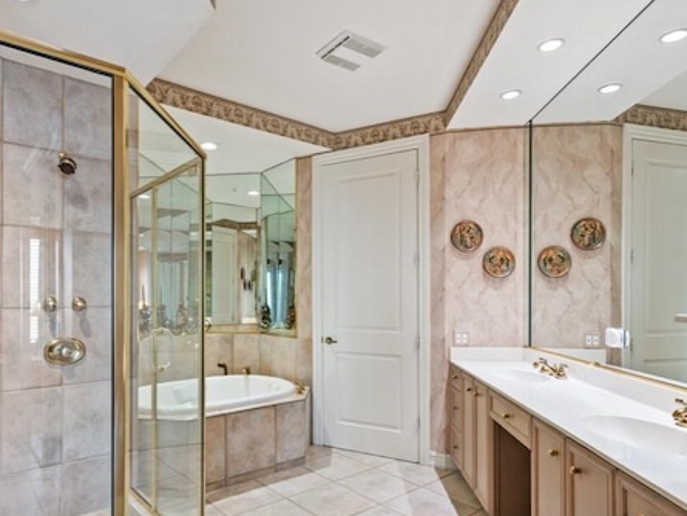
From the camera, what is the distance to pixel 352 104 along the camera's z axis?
3.17 meters

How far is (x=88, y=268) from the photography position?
80.9 inches

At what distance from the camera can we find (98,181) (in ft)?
6.58

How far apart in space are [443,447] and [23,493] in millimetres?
2713

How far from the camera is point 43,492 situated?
6.16 ft

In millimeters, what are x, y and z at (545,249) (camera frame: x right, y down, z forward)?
(1338, -39, 3082)

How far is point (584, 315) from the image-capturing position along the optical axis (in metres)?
2.69

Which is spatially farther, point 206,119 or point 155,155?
point 206,119

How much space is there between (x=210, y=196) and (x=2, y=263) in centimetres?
226

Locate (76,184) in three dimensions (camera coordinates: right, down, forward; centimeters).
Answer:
(-140, -38, 211)

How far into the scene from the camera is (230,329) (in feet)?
12.6

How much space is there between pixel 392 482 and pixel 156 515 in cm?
168

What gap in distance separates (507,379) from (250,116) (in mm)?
2454

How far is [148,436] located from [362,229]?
228 cm

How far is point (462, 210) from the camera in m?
3.33

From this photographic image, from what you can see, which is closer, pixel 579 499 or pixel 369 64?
pixel 579 499

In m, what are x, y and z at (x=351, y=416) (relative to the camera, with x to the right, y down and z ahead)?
(0.05, 1.33, 3.47)

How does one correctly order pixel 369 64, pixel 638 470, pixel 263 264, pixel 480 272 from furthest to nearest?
pixel 263 264, pixel 480 272, pixel 369 64, pixel 638 470

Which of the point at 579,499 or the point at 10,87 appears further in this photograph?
the point at 10,87

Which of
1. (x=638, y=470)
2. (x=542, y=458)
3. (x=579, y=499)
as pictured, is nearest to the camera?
(x=638, y=470)

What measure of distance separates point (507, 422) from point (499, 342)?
3.68 ft

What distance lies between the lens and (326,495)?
266 cm

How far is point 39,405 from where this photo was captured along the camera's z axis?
195 centimetres
